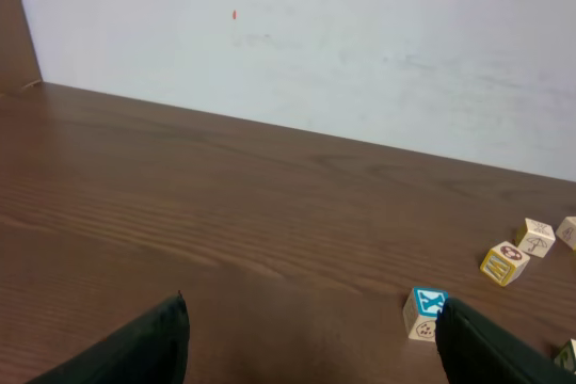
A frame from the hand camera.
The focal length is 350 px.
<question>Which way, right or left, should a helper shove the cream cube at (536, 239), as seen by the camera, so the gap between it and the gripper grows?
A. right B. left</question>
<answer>A</answer>
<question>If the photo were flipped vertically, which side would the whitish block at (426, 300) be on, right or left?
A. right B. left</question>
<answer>A</answer>
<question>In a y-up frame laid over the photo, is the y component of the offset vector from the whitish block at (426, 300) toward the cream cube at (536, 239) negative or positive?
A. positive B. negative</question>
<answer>A</answer>
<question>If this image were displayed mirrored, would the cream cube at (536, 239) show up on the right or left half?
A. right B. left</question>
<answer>B</answer>
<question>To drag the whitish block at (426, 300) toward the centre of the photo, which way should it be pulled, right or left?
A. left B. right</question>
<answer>A</answer>
